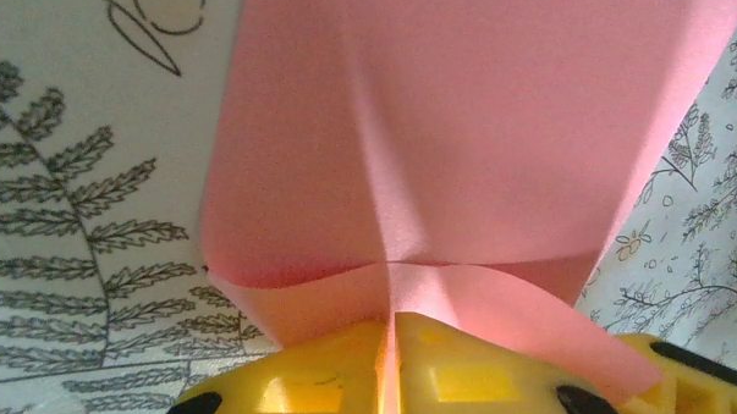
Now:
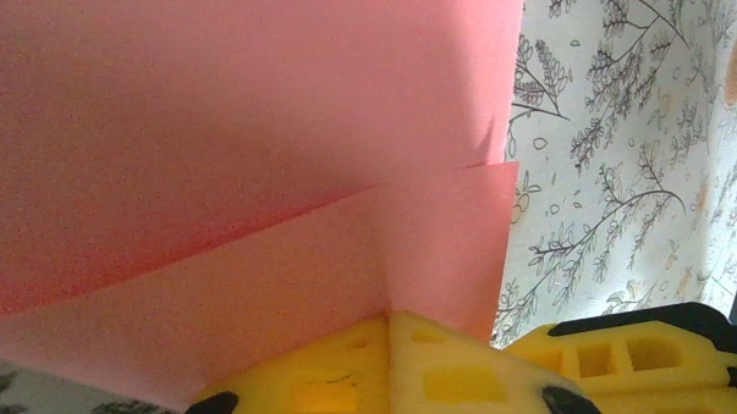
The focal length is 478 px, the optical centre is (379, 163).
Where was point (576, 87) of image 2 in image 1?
[714, 165]
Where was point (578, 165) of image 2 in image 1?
[685, 234]
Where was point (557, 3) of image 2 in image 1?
[732, 87]
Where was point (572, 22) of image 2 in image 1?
[736, 108]
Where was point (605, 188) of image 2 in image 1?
[696, 266]
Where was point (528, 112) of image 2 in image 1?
[671, 171]
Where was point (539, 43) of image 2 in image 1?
[704, 116]
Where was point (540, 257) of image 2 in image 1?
[624, 300]
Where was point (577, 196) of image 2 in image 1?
[673, 261]
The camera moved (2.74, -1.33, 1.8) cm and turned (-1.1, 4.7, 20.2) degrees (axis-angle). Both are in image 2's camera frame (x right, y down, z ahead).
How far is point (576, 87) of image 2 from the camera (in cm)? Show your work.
Match in image 1: (714, 165)
Lens distortion: small
Without the rotation = (714, 165) rotated by (1.1, -4.7, -20.2) degrees = (640, 53)
Shift in x = 640 - 576 = 64 px
Pixels from centre = 640 - 379 = 261 px
Depth = (focal length * move right - pixels from centre * move ahead) / shift = (478 * 2.74 - 261 * 1.8) / 64 = (1309.72 - 469.8) / 64 = 839.92 / 64 = 13.1 cm
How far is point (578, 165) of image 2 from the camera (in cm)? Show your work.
Match in image 1: (685, 234)
Lens distortion: small
Without the rotation = (685, 234) rotated by (1.1, -4.7, -20.2) degrees = (637, 124)
Shift in x = 637 - 578 = 59 px
Pixels from centre = 637 - 379 = 258 px
Depth = (focal length * move right - pixels from centre * move ahead) / shift = (478 * 2.74 - 258 * 1.8) / 59 = (1309.72 - 464.4) / 59 = 845.32 / 59 = 14.3 cm
